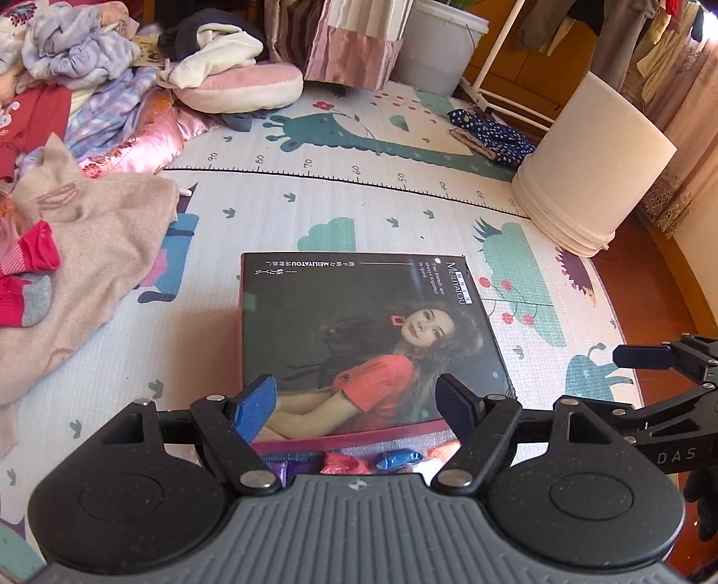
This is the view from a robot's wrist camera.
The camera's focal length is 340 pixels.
Between the point at <349, 375> and the point at <569, 240>, which is nearer the lens? -> Between the point at <569, 240> and the point at <349, 375>, the one more in the foreground is the point at <349, 375>.
If I'm looking through this camera, how far away is the point at <115, 179>? -> The camera is separated from the point at <115, 179> by 44.3cm.
Work out how far the point at <462, 197> is from the camera's viewpoint. -> Measured from the camera, the point at <462, 197> is 71.2cm away.
Camera-to-point at <133, 107> range? -> The distance from the camera to the point at <133, 107> is 52.3cm.
What's the distance from my viewpoint to the point at <621, 255>? -> The estimated depth of the point at <621, 255> from the camera is 82.9cm.
Let me know the depth of the point at <381, 68>. -> The point at <381, 68> appears at a camera distance of 73.5cm.
